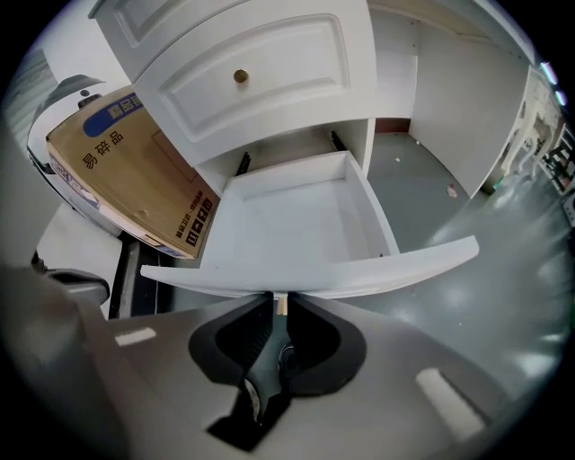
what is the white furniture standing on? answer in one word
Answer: floor
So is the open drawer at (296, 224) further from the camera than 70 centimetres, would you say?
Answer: No
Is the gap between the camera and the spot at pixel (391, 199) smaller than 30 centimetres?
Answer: No
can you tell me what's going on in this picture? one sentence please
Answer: a gripper is at the front of an empty, pulled-out drawer in a white cabinet, with a cardboard box standing to the left.
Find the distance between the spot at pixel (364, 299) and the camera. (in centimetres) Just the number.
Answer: 28.5
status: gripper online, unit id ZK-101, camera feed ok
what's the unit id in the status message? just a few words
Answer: it's ZK-101
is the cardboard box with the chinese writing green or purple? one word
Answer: brown
